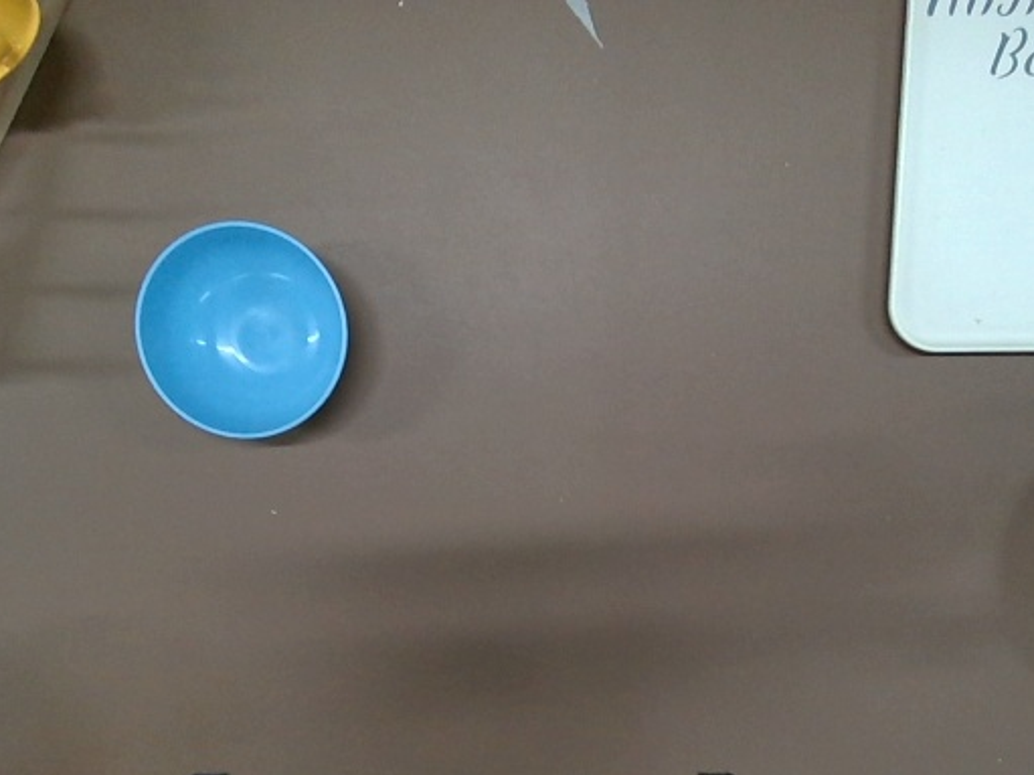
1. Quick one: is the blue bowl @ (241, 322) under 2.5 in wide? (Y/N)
N
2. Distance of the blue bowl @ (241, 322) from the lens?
52.5 cm
